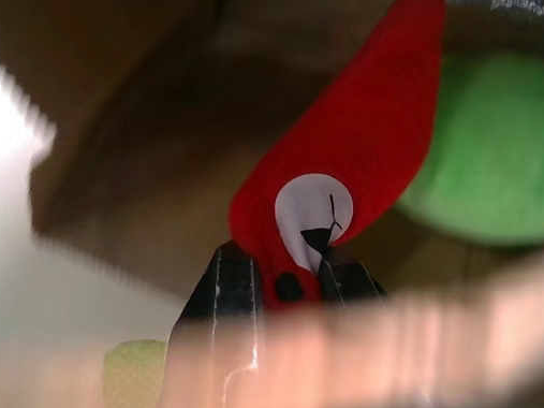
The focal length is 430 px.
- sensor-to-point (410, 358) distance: 66 millimetres
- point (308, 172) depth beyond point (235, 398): 26 millimetres
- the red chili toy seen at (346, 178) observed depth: 89 millimetres
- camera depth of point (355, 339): 70 millimetres
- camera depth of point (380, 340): 69 millimetres
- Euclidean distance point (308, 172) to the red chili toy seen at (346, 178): 9 millimetres
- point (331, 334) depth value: 71 millimetres
